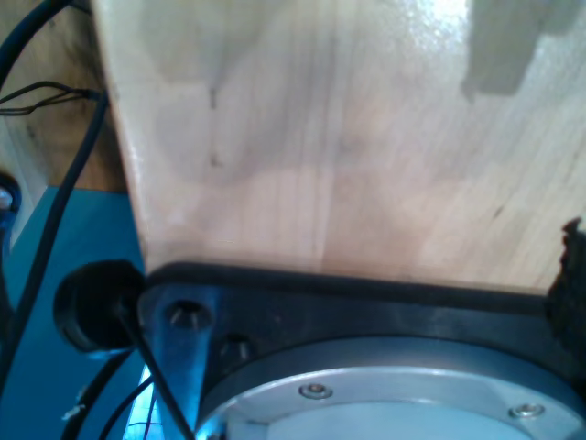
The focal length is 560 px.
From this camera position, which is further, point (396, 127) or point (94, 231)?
point (94, 231)

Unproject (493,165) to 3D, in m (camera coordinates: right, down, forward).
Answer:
(0.039, -0.011, 0.108)

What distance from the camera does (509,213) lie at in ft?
0.380

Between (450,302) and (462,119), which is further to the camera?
(450,302)

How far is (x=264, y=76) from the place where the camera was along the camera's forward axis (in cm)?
9.7

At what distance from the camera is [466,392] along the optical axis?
0.138 meters

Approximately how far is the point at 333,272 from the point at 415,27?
0.202ft

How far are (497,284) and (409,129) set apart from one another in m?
0.051

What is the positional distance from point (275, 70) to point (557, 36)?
0.046 meters

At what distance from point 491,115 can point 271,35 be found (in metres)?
0.041

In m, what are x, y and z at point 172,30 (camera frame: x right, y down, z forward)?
(-0.019, -0.032, 0.092)

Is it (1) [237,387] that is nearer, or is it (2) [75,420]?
(1) [237,387]

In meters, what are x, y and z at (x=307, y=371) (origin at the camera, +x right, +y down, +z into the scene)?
(0.004, 0.036, 0.135)

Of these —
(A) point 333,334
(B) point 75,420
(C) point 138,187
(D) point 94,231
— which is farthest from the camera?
(D) point 94,231

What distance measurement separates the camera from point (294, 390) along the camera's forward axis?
142 millimetres

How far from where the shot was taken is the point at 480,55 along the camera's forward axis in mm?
92

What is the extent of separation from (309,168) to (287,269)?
0.032 meters

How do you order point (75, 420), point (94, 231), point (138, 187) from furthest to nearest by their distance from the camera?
1. point (94, 231)
2. point (75, 420)
3. point (138, 187)

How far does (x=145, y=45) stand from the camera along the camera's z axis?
0.094 metres

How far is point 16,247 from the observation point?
1.128 m

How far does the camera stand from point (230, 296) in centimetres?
13.4

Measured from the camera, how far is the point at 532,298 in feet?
0.437
